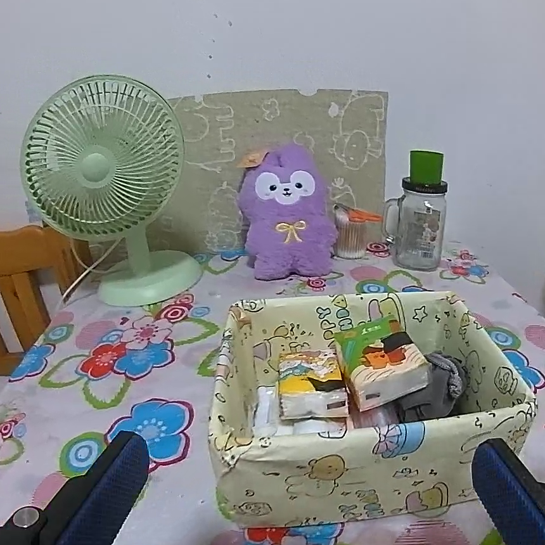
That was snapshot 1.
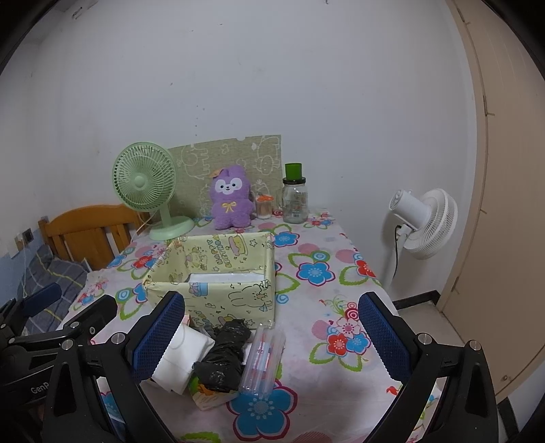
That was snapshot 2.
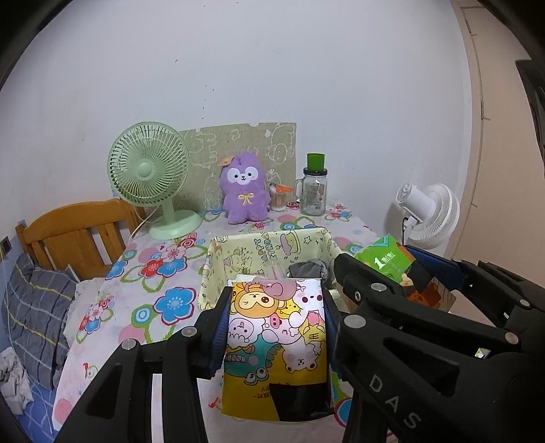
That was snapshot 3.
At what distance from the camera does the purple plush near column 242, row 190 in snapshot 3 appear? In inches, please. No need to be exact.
23 inches
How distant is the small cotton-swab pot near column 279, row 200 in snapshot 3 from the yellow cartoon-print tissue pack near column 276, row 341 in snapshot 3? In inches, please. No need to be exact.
23 inches
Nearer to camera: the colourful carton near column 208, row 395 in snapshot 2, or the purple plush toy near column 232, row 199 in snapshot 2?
the colourful carton
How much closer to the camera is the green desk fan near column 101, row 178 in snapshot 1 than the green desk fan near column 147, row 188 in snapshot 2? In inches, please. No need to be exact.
5 inches
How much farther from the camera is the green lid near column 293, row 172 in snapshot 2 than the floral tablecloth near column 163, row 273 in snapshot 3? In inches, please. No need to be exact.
8 inches
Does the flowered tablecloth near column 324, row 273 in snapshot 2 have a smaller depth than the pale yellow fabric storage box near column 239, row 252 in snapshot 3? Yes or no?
no
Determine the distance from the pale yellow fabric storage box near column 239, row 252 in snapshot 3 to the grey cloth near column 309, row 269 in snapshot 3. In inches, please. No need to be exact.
5 inches
